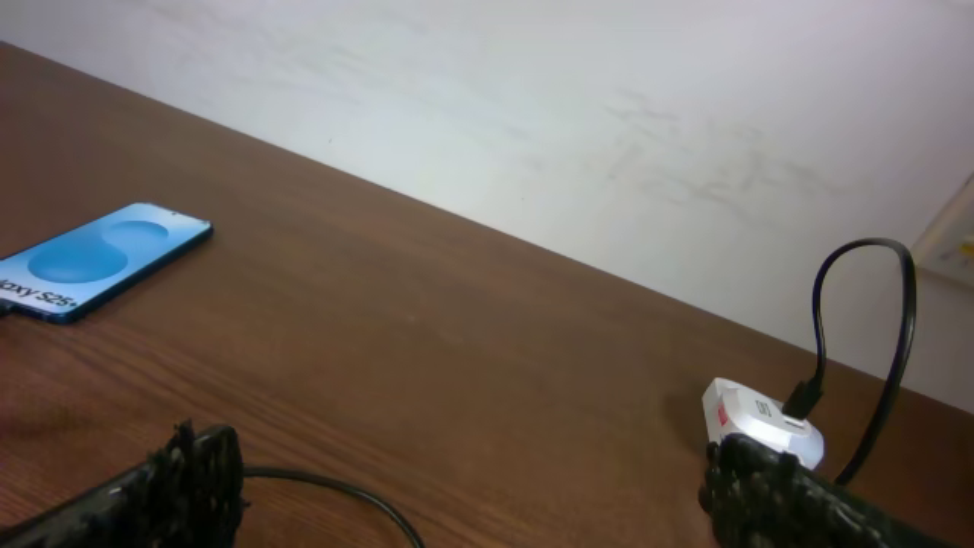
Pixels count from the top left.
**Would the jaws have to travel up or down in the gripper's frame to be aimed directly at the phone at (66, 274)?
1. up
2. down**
2

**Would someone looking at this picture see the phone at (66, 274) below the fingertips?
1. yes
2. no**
2

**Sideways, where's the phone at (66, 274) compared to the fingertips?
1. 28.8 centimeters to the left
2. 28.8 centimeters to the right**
1

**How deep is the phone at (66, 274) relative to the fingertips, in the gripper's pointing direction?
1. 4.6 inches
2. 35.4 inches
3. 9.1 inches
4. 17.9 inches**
3

